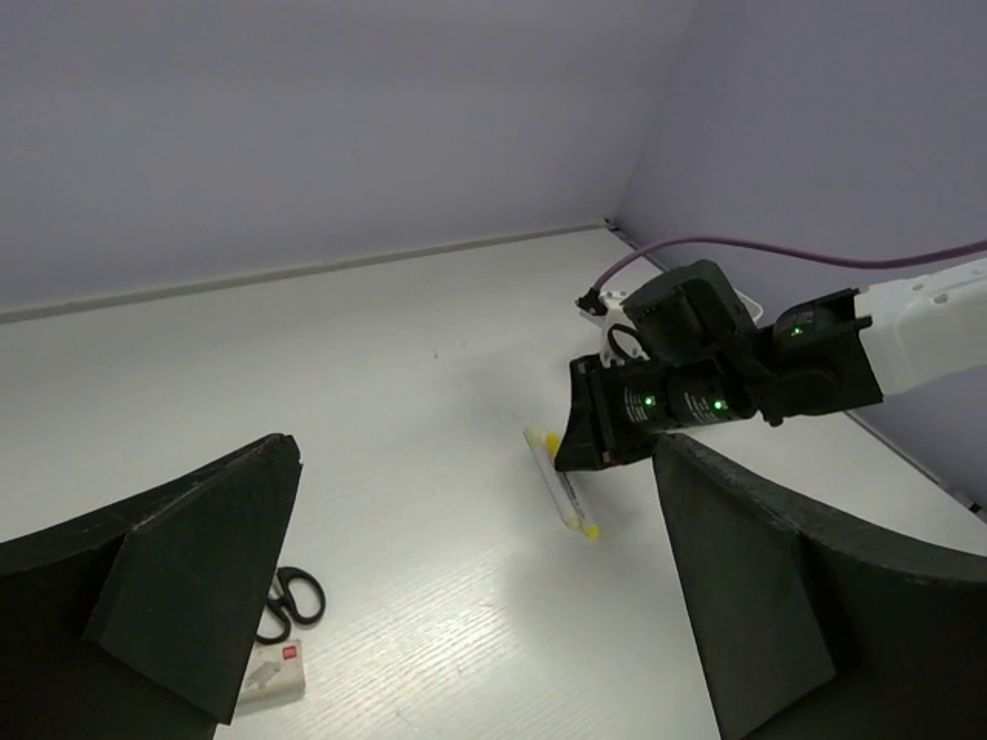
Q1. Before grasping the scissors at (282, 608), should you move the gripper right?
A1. no

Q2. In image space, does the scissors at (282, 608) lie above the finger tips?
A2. no

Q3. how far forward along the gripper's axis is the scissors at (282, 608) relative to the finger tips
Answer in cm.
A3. 6.5

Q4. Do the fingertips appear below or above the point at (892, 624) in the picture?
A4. above

